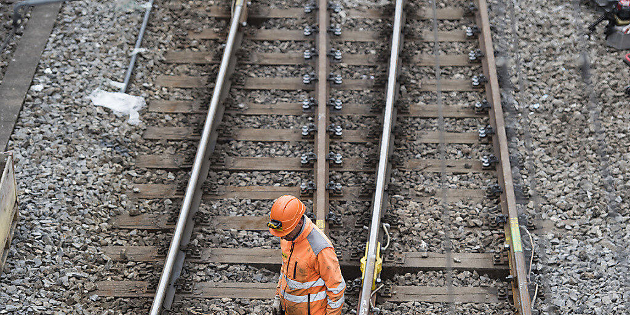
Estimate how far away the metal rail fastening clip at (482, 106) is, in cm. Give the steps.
Endpoints: (473, 106), (490, 106)
Real size ≈ 20.6 cm
Size in the image = 490 − 473 = 17 px
Focal length ≈ 1610 px
Depth = focal length × real size ÷ size in the image = 1610 × 20.6 ÷ 17 = 1950.9 cm
